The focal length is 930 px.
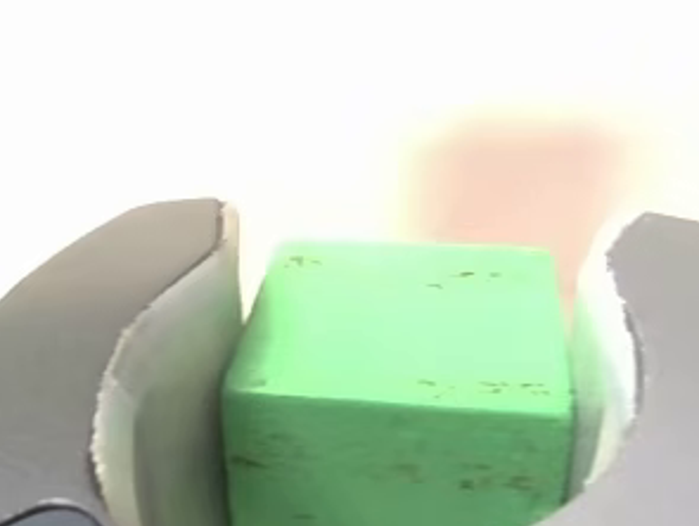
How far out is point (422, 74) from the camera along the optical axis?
0.228 meters

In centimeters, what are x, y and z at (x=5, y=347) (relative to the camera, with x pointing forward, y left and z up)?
(8.7, 3.4, -0.8)

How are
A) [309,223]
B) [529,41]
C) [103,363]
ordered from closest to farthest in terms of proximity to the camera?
[103,363] → [529,41] → [309,223]

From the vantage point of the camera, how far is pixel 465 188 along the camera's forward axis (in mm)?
241

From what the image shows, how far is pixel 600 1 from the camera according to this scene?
21.8 centimetres

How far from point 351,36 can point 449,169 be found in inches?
1.64

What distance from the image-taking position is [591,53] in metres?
0.223

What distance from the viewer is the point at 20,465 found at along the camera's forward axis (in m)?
0.075

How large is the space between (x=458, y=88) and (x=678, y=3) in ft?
0.167

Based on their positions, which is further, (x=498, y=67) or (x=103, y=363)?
(x=498, y=67)

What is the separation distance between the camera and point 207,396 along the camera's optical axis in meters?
0.102

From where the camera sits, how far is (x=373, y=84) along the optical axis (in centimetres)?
22.9

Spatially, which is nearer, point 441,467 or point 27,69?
point 441,467

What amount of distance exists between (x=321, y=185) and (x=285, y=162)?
1.1 cm

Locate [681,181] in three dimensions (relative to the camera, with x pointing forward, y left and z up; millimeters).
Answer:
(237, -80, 20)

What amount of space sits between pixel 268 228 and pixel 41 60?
73 mm

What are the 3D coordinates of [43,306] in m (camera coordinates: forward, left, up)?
(0.092, 0.031, -0.004)

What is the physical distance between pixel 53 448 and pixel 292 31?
0.165 m

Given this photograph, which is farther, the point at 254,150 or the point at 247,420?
the point at 254,150

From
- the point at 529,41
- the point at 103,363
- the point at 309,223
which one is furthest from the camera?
the point at 309,223

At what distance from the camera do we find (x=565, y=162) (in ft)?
0.775

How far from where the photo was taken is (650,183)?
0.238 meters
